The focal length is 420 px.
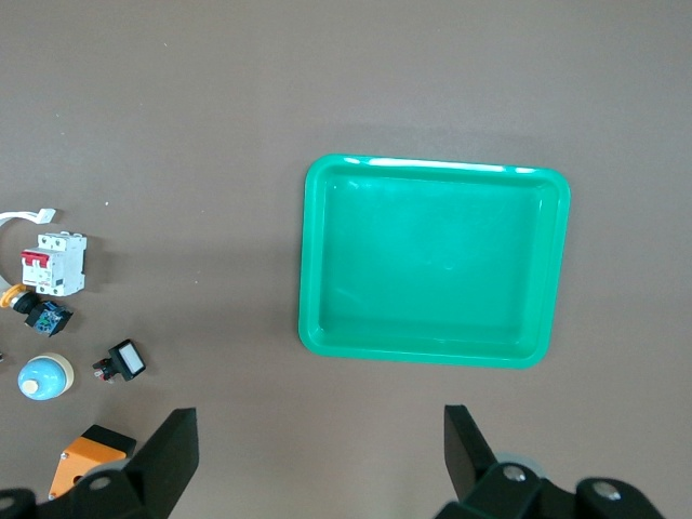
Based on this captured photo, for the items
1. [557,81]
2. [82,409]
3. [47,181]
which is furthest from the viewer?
[82,409]

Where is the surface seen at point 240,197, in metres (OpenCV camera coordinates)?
(-0.143, -0.085, 0.555)

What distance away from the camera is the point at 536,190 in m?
0.541

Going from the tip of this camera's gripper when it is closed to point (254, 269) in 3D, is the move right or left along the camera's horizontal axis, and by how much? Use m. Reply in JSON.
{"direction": "left", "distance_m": 0.117}

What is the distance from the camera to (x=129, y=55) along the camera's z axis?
0.528 m

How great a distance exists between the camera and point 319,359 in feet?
1.929

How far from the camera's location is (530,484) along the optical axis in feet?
0.327

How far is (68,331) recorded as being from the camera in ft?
1.937

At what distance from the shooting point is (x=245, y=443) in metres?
0.612

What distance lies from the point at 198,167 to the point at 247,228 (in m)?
0.102

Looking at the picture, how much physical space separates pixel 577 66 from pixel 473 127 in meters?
0.147

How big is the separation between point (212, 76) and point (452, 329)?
1.507 feet

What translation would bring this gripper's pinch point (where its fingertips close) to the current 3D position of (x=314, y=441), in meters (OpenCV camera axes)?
(-0.040, 0.204, 0.445)

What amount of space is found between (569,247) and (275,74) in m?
0.445

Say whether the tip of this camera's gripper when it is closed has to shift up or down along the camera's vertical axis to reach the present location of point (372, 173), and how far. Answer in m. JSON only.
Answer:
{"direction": "up", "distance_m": 0.173}

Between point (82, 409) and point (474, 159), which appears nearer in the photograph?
point (474, 159)

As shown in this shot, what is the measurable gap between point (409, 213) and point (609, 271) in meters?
0.282

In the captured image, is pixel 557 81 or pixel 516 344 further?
pixel 516 344

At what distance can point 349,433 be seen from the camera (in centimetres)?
60.5

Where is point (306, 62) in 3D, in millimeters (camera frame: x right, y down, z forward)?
(-53, -251, 525)

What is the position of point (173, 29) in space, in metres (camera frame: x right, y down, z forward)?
(-0.221, -0.292, 0.522)

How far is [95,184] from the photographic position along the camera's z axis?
0.556 meters

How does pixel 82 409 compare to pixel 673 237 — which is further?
pixel 82 409

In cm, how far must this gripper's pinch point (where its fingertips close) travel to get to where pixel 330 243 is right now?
40.6

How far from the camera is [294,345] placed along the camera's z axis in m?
0.586

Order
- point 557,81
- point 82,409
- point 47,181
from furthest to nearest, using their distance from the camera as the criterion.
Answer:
1. point 82,409
2. point 47,181
3. point 557,81

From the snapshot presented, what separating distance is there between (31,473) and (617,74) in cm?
99.3
